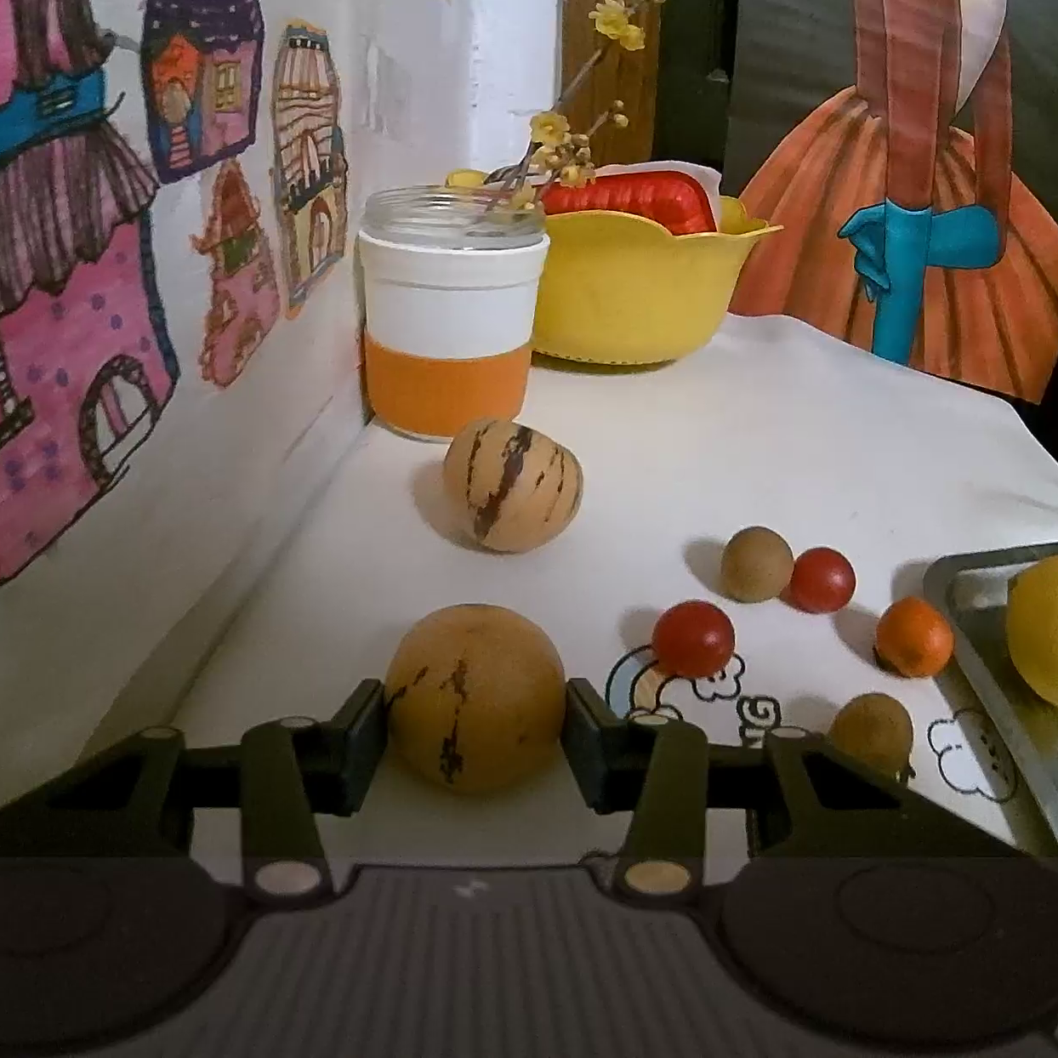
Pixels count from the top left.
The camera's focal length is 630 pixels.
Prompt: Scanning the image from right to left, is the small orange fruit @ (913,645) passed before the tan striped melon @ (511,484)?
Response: yes

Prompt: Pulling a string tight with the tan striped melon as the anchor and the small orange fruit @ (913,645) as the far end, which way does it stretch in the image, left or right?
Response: right

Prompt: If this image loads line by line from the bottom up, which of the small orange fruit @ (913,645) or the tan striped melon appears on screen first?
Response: the small orange fruit

